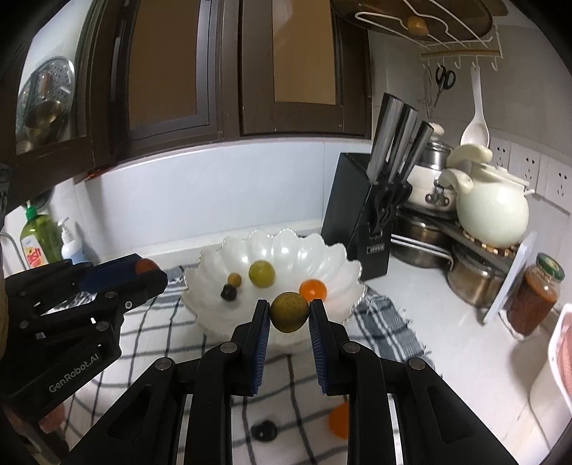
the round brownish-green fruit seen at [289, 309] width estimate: 2.3 centimetres
